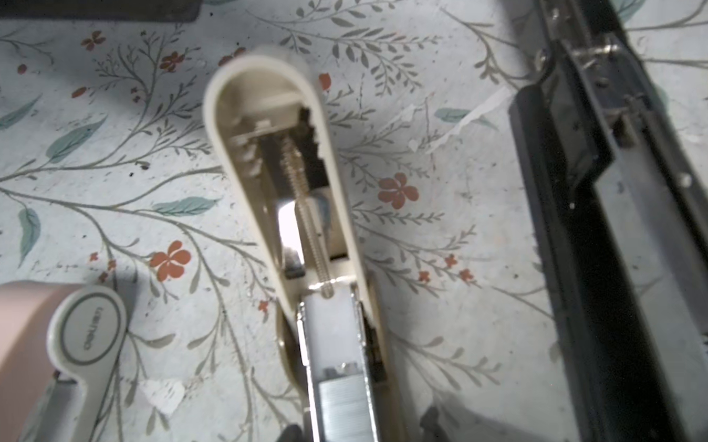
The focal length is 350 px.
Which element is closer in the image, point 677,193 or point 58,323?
point 677,193

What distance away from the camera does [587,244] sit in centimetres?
9.8

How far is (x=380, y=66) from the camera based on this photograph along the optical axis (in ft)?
0.52

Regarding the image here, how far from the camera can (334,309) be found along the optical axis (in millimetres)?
85

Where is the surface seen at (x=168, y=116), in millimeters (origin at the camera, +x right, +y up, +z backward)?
(-85, 44, -168)

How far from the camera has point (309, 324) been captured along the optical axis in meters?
0.09

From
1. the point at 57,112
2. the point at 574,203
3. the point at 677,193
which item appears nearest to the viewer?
the point at 677,193

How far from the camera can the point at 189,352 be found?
118 mm

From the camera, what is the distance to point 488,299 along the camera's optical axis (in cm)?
10.8

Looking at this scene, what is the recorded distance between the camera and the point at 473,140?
5.25 inches

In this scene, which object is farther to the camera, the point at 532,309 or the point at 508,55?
the point at 508,55

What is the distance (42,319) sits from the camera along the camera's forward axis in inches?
3.99

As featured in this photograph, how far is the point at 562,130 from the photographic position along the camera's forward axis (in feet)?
0.35

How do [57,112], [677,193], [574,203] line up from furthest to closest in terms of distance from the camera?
[57,112] > [574,203] > [677,193]

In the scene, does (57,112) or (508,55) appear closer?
(508,55)

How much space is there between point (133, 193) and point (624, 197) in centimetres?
17.2

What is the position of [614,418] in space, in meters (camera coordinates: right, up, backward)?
(0.064, -0.046, -0.083)

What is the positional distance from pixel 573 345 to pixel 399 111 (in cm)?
9.9

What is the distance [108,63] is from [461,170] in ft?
0.61

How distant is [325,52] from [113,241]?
0.12 meters

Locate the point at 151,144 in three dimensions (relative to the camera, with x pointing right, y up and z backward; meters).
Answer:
(-0.089, 0.031, -0.162)

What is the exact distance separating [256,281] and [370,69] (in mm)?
97

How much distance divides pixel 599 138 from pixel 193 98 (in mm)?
162
